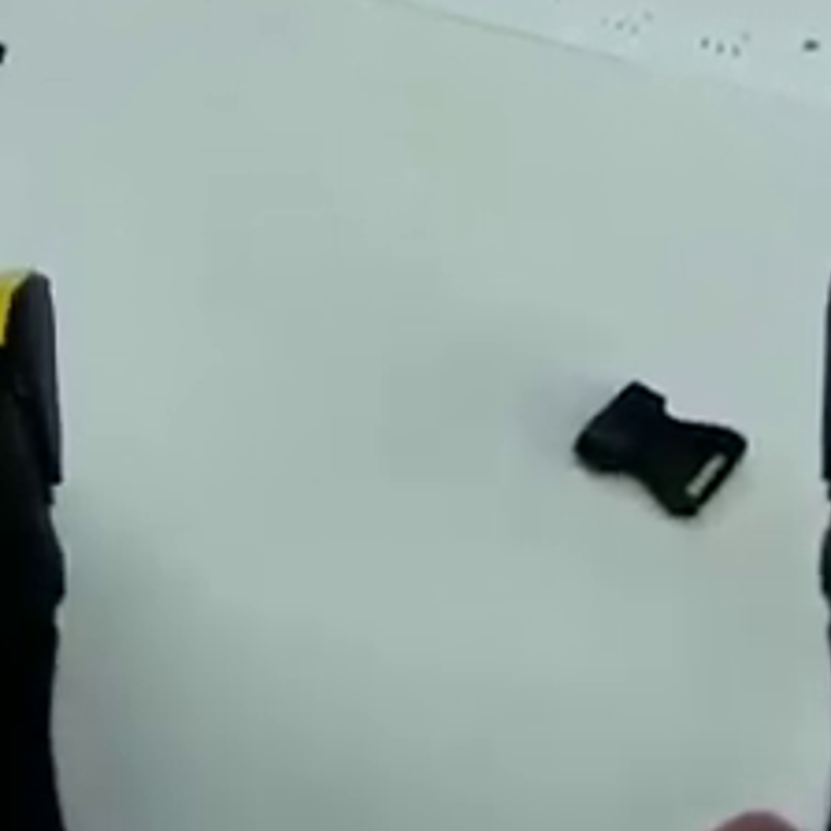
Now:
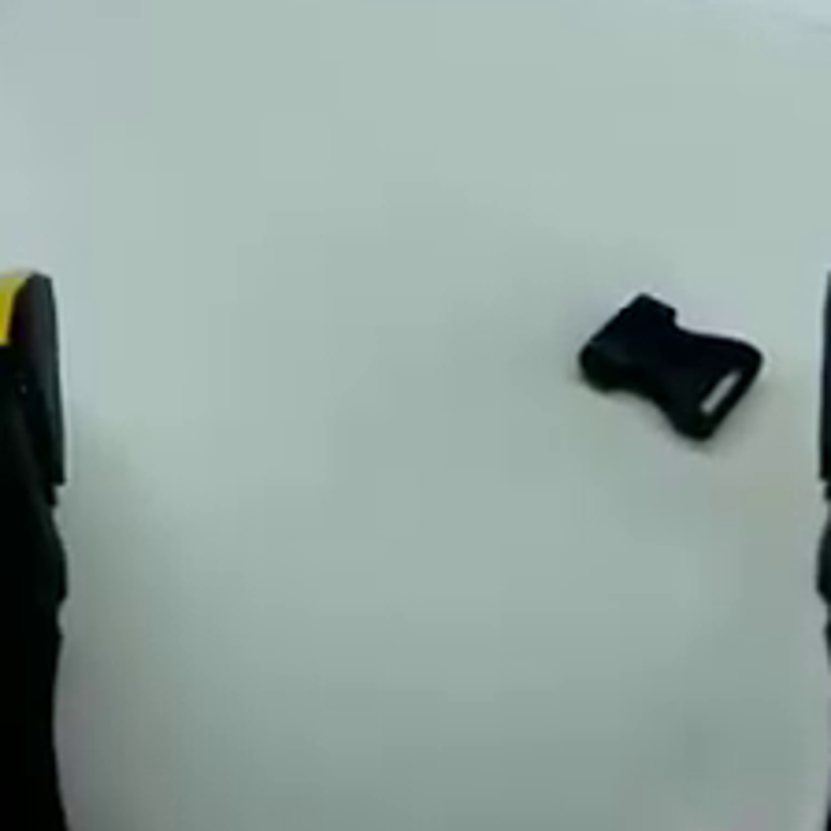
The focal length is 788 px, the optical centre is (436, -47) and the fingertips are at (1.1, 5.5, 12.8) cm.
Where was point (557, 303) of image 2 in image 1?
[550, 389]
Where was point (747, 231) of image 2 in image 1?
[734, 318]
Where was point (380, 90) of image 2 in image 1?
[379, 170]
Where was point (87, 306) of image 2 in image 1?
[82, 345]
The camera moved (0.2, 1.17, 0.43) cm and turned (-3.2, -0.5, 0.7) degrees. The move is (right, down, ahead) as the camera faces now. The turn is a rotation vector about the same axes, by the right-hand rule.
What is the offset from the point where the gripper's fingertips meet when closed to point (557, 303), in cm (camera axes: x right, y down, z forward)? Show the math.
Same point in image 1: (550, 389)
Lens distortion: too large to triangulate
Estimated depth ≈ 14.5 cm
Right of the camera ≈ 2.4 cm
Down from the camera ≈ 7.0 cm
Offset = (right, down, depth) - fingertips = (2.4, 7.0, 14.5) - (1.1, 5.5, 12.8) = (1.3, 1.5, 1.7) cm
Between the fingers? no
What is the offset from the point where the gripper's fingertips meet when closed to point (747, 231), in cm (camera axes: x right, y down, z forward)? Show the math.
Same point in image 1: (734, 318)
Lens distortion: too large to triangulate
Estimated depth ≈ 15.9 cm
Right of the camera ≈ 7.0 cm
Down from the camera ≈ 6.3 cm
Offset = (right, down, depth) - fingertips = (7.0, 6.3, 15.9) - (1.1, 5.5, 12.8) = (5.9, 0.8, 3.1) cm
Between the fingers? no
